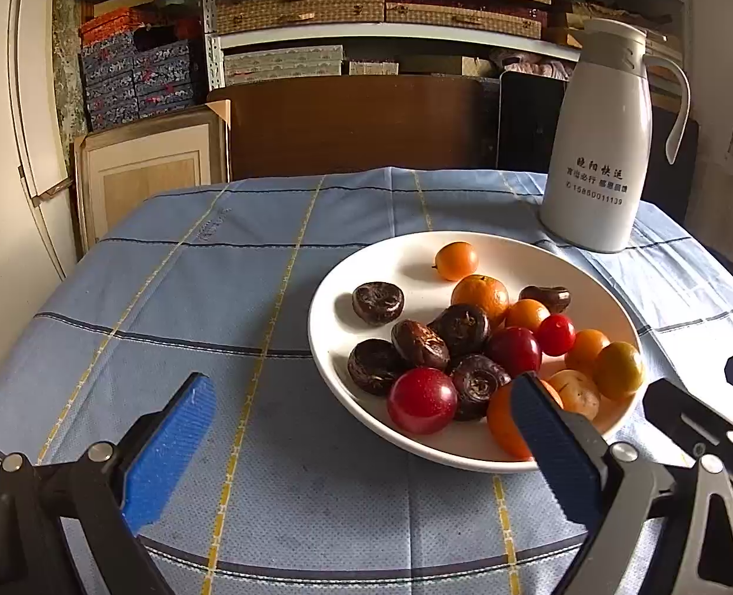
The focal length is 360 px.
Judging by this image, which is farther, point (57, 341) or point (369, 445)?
point (57, 341)

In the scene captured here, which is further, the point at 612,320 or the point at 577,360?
the point at 612,320

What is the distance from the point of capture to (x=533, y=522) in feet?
0.53

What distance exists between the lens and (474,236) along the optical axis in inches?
14.03

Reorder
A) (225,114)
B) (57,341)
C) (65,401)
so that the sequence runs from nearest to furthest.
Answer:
(65,401)
(57,341)
(225,114)

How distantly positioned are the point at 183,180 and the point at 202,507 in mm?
1122

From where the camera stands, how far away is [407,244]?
348 millimetres

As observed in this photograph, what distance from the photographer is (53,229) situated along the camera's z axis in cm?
95.0

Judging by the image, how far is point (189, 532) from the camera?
15.6cm

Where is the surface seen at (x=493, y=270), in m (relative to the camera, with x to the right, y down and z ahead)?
(0.125, -0.025, 0.342)

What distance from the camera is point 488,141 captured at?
3.582 feet

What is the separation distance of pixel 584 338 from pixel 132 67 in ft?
4.96

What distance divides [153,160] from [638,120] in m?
1.28

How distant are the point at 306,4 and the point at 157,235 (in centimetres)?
89.7

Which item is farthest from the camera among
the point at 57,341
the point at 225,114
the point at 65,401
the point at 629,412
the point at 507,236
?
the point at 225,114

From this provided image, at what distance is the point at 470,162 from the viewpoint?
1.13 meters

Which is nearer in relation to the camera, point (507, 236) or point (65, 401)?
point (65, 401)

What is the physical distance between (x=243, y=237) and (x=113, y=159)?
1.00 meters

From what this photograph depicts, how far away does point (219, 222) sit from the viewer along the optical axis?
46.0 cm

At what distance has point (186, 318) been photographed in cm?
30.2

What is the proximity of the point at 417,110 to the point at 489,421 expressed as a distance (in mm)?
1084

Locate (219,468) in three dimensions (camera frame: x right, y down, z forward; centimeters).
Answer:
(-9.0, 10.7, 19.3)

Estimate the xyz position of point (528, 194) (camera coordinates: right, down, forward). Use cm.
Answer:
(26.8, -16.6, 53.8)
